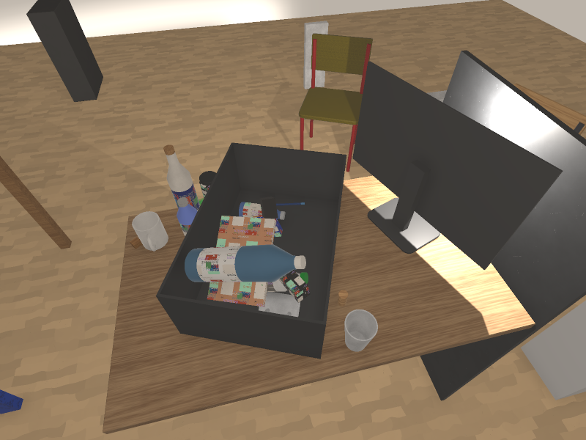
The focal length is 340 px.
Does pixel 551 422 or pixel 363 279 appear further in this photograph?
pixel 551 422

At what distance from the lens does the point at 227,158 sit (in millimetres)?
1130

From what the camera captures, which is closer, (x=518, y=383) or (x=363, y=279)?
(x=363, y=279)

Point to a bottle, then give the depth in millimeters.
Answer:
(241, 264), 776 millimeters

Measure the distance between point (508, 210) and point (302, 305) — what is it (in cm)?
60.0

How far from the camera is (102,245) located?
2221 millimetres

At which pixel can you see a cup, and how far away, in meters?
[360, 329], 0.937 meters

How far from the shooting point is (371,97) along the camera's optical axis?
106.8 centimetres

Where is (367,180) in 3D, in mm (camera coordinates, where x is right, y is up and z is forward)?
(301, 159, 1362)

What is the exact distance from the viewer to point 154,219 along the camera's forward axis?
1.147m

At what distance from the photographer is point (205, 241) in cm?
103.1

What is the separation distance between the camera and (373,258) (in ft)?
3.657

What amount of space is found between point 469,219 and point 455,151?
19.8cm

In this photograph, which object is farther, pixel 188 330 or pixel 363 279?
pixel 363 279

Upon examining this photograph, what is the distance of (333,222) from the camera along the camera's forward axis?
1.213m

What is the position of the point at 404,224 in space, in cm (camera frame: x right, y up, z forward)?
(38.2, -1.6, 114.9)

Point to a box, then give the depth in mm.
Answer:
[269, 207], 974 mm

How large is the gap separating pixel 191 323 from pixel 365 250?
1.959ft

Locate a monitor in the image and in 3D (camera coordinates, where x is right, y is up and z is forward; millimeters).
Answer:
[443,171], at (423, 137, 944)

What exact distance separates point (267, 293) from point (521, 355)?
1558mm

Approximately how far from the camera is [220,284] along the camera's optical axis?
898 millimetres
